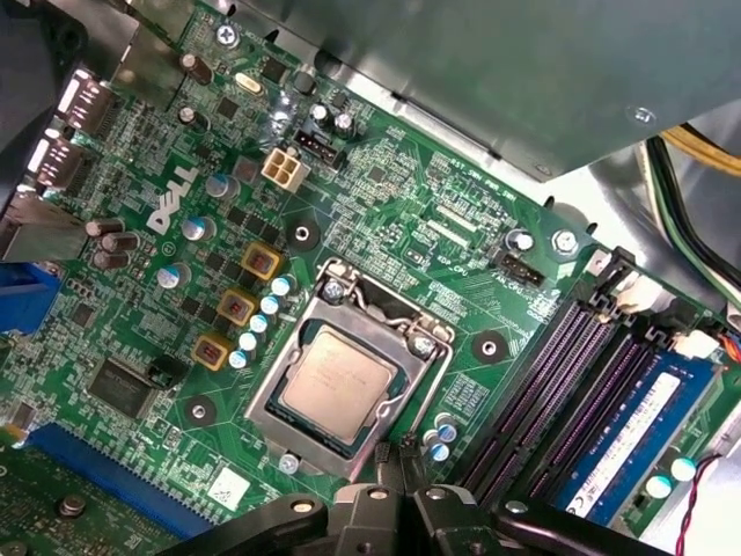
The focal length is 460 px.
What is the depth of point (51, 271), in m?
0.16
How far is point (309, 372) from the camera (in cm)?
15.6
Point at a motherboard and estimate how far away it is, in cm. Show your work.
Position in the image: (302, 284)
Endpoints: (36, 180), (630, 532)
Span in pixels = sqrt((630 - 36)^2 + (532 - 180)^2) = 690 px
True span ≈ 24.0 cm
Depth = focal length * true span / span in pixels = 460 * 24.0 / 690 = 16.0 cm
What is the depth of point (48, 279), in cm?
16.3
